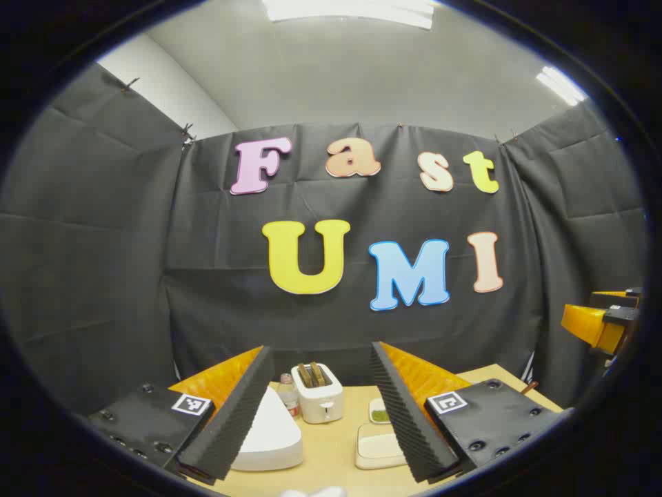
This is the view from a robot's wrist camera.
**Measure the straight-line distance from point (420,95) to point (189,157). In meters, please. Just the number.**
2.430

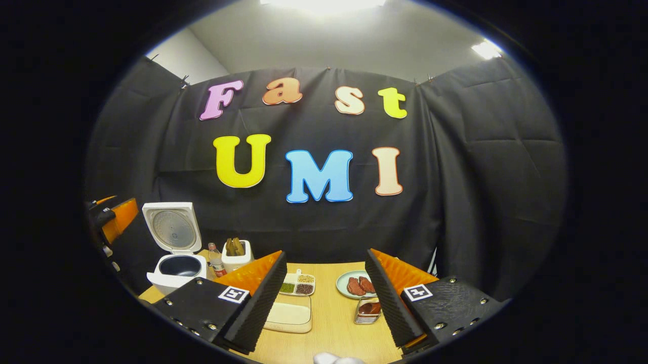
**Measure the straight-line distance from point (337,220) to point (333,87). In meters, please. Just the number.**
0.896

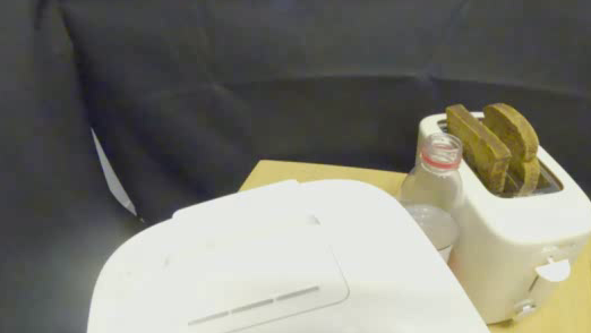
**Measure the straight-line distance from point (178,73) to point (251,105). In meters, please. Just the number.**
0.157

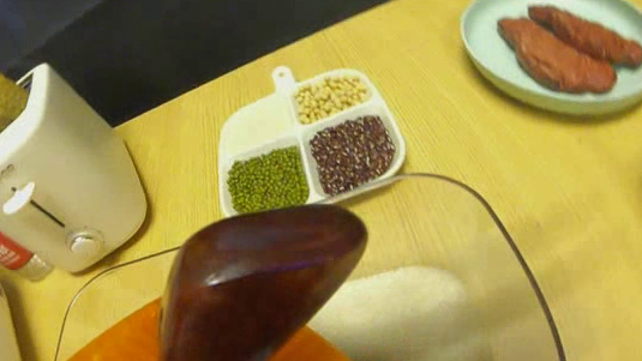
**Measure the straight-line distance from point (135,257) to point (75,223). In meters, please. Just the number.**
0.069

